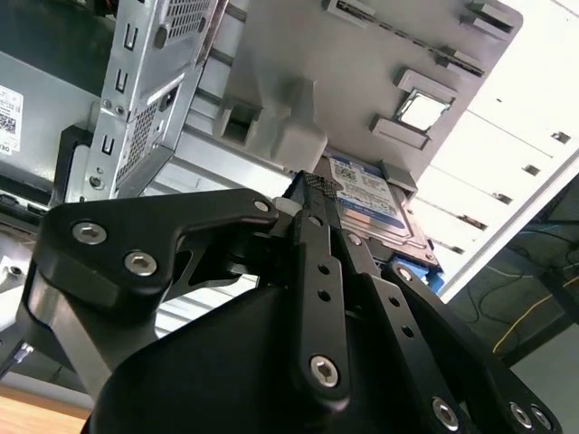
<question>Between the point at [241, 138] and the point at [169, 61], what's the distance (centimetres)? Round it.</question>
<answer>12 cm</answer>
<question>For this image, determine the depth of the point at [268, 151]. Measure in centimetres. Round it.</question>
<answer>37 cm</answer>
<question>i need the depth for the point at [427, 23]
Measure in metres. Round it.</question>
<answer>0.30 m</answer>
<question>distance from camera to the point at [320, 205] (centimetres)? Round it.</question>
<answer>14 cm</answer>
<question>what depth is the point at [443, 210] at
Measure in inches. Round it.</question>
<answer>16 in</answer>
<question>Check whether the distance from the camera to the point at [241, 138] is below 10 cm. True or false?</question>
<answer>false</answer>
